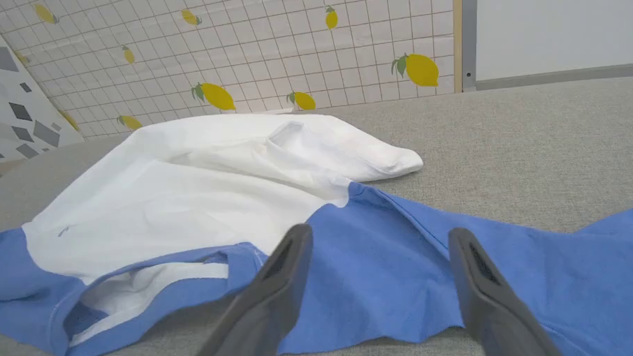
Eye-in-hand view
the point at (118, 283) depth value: 28.2 centimeters
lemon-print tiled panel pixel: (256, 30)
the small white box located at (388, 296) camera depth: Not found
